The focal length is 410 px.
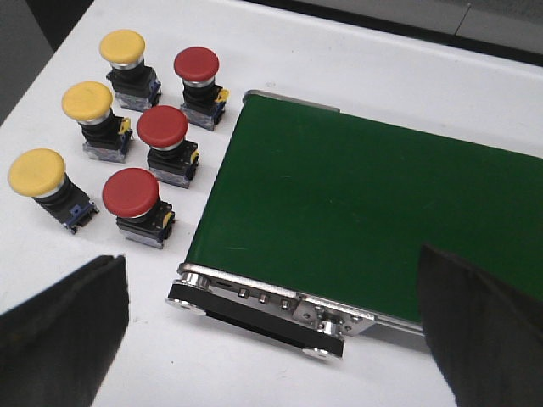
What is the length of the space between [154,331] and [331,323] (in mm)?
135

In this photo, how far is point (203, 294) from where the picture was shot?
0.264m

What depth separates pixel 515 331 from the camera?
0.070 m

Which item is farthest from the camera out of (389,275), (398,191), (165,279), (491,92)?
(491,92)

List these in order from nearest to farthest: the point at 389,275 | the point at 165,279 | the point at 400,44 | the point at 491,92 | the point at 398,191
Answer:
the point at 389,275
the point at 398,191
the point at 165,279
the point at 491,92
the point at 400,44

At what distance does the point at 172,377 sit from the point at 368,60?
1.196 ft

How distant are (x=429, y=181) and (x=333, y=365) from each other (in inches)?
6.11

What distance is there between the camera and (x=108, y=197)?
0.942ft

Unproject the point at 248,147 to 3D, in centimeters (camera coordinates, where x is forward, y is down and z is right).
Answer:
(31.9, -2.9, -1.9)

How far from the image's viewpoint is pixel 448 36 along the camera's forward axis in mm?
476

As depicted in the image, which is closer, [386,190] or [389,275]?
[389,275]

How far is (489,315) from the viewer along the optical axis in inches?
3.03

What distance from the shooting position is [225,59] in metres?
0.452

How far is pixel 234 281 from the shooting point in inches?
10.59

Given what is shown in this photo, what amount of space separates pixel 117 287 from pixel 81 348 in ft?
0.059

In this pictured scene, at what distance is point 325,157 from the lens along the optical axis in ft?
1.041

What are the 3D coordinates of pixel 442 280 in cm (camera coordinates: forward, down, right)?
(9.4, 2.2, 3.8)

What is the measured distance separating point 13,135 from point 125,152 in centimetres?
11.3

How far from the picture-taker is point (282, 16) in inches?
19.24

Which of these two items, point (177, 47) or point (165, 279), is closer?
point (165, 279)

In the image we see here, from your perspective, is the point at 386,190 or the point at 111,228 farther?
the point at 111,228

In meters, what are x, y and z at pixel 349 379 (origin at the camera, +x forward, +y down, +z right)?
(0.309, 0.143, 0.057)

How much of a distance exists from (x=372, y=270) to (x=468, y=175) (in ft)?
0.361
